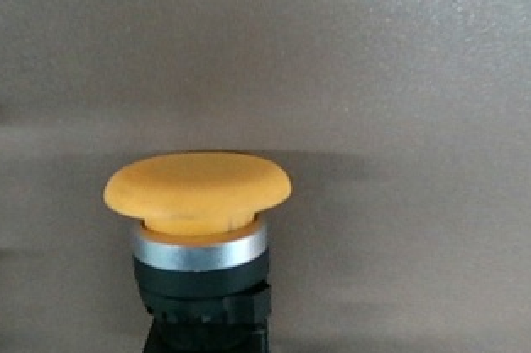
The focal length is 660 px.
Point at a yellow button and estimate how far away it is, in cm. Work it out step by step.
Position in the image: (183, 193)
Opposite edges: (105, 194), (290, 194)
Span in pixels = 290 - 105 = 185 px
True span ~ 3.9 cm
Depth = focal length * true span / span in pixels = 660 * 3.9 / 185 = 13.9 cm
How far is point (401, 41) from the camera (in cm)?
14.7
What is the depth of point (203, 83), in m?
0.15
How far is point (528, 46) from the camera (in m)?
0.15
